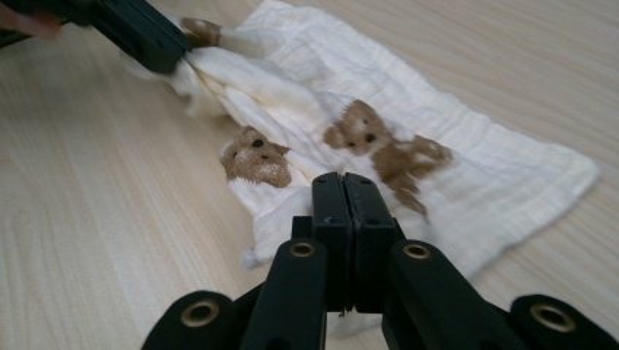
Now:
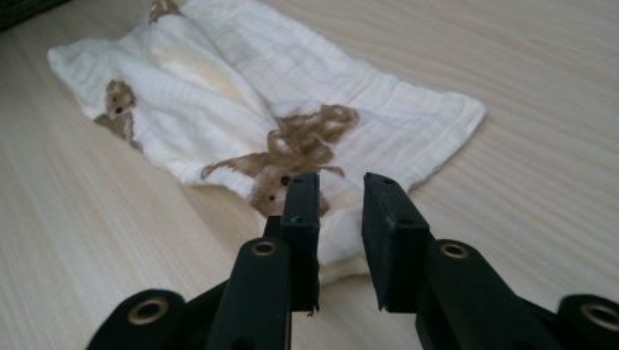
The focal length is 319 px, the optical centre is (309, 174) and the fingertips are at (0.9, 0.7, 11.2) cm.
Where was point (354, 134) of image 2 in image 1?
[443, 175]
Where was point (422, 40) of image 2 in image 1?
[517, 77]
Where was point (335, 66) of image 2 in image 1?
[419, 97]
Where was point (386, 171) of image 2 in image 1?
[473, 223]
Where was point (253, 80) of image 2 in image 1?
[330, 102]
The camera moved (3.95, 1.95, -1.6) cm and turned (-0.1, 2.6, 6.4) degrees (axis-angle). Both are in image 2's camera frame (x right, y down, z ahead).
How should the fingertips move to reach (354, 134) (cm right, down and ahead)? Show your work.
In image 1: (443, 175)
Lens distortion: small
With the camera's turn undone = (443, 175) rotated by (0.1, -2.6, -6.4) degrees = (426, 161)
Parallax in x = 426 - 354 = 72 px
Pixels from centre = 426 - 309 = 117 px
Depth = (focal length * move right - pixels from centre * move ahead) / parallax = (319 * 3.95 - 117 * (-1.6)) / 72 = (1260.05 - (-187.2)) / 72 = 1447.25 / 72 = 20.1 cm
Right of the camera = (x - centre x) * depth / focal length = (354 - 309) * 20.1 / 319 = 2.8 cm
Down from the camera = (y - centre y) * depth / focal length = (134 - 174) * 20.1 / 319 = -2.5 cm
From the fingertips = (right, down, depth) - fingertips = (2.8, -2.5, 20.1) - (0.9, 0.7, 11.2) = (1.9, -3.2, 8.9) cm
Between the fingers? no
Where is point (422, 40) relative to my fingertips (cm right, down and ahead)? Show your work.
In image 1: (517, 77)
Lens distortion: small
With the camera's turn undone = (517, 77) rotated by (0.1, -2.6, -6.4) degrees = (485, 58)
Parallax in x = 485 - 422 = 63 px
Pixels from centre = 485 - 309 = 176 px
Depth = (focal length * move right - pixels from centre * move ahead) / parallax = (319 * 3.95 - 176 * (-1.6)) / 63 = (1260.05 - (-281.6)) / 63 = 1541.65 / 63 = 24.5 cm
Right of the camera: about 8.8 cm
Down from the camera: about -10.4 cm
From the fingertips = (right, down, depth) - fingertips = (8.8, -10.4, 24.5) - (0.9, 0.7, 11.2) = (7.9, -11.1, 13.3) cm
Between the fingers? no
